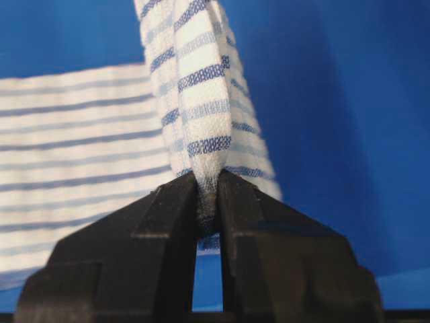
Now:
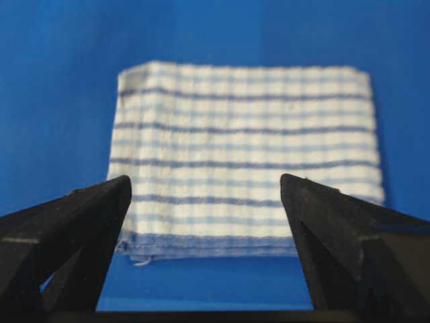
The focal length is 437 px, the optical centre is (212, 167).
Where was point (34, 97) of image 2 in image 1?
out of view
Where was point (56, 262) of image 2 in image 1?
on the gripper
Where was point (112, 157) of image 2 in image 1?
out of view
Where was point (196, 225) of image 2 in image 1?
out of view
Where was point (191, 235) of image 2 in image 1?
out of view
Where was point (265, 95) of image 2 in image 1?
[57, 102]
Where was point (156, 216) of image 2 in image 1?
out of view
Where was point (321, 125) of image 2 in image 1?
[121, 126]
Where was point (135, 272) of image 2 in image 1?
out of view
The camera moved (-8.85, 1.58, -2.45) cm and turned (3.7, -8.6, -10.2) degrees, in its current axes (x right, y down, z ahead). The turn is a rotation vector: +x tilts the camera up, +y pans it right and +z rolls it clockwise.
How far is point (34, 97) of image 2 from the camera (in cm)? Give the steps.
In image 1: out of view, so can't triangulate
Depth ≈ 33.8 cm
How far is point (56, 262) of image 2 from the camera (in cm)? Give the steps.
In image 1: it moves with the camera, so can't triangulate
Depth ≈ 9.3 cm
